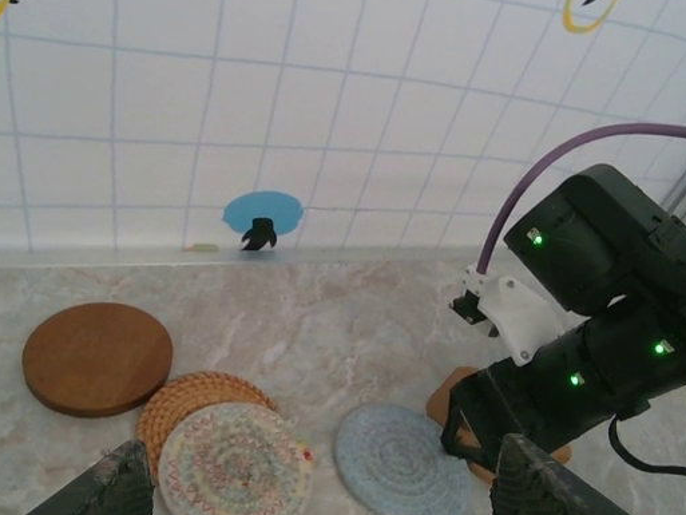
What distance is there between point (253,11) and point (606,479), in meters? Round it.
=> 0.49 meters
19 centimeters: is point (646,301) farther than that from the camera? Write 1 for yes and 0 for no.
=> 1
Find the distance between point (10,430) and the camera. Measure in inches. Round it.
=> 13 inches
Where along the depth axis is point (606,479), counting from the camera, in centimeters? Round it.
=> 44 centimeters
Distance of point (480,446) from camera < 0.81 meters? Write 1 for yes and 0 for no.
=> 1
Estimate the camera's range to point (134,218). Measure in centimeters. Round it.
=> 52 centimeters
